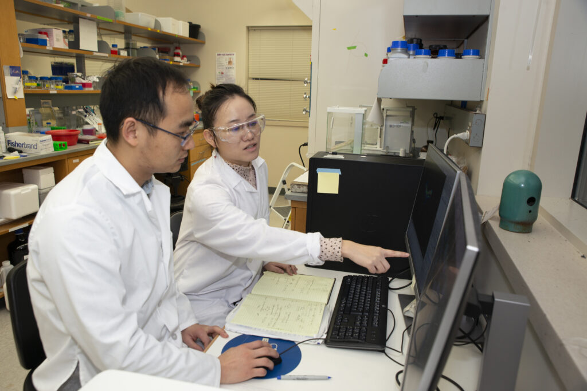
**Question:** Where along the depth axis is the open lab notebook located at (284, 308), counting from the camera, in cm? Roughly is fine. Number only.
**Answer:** 151

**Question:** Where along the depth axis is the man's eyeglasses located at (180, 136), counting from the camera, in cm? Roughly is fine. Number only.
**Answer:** 135

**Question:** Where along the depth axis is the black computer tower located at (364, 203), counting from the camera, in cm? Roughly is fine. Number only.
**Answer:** 186

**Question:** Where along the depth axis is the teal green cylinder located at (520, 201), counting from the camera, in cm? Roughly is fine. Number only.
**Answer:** 159

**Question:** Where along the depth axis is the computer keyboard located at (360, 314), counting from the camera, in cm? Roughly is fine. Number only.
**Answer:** 148

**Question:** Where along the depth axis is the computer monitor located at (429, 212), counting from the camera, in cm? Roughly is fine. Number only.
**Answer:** 137

